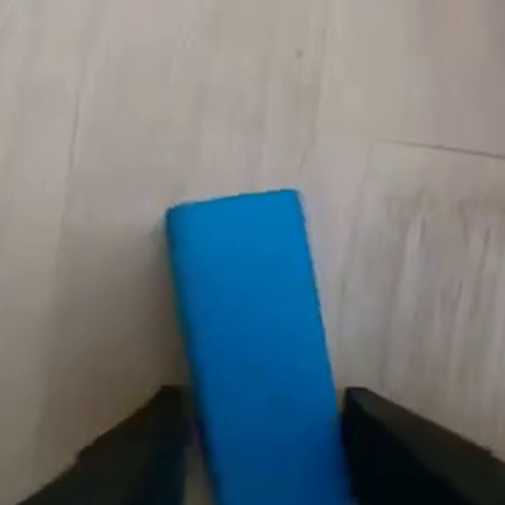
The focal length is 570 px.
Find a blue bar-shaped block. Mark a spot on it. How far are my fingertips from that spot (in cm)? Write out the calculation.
Where the fingertips would meet: at (265, 412), depth ≈ 10.9 cm
Blue bar-shaped block: at (248, 296), depth ≈ 9.3 cm
Ahead = object depth − fingertip depth = 9.3 − 10.9 = -1.6 cm
Right of the fingertips ≈ -0.4 cm
Down from the fingertips ≈ -2.2 cm
Straight-line distance = √(ahead² + right² + down²) = √((-1.6)² + (-0.4)² + (-2.2)²) = 2.7 cm
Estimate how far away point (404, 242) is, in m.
0.112
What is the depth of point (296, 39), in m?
0.109
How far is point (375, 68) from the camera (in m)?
0.111
